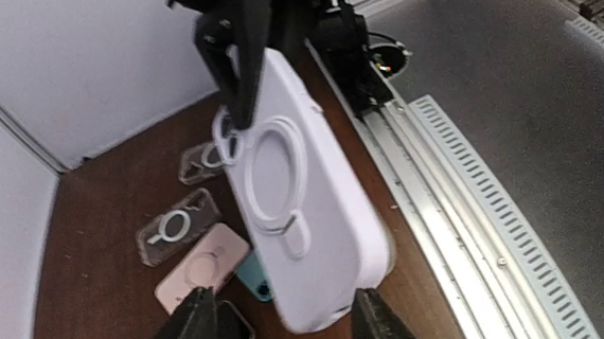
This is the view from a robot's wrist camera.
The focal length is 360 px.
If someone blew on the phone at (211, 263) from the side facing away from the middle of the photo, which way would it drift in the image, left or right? right
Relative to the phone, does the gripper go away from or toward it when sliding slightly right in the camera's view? away from
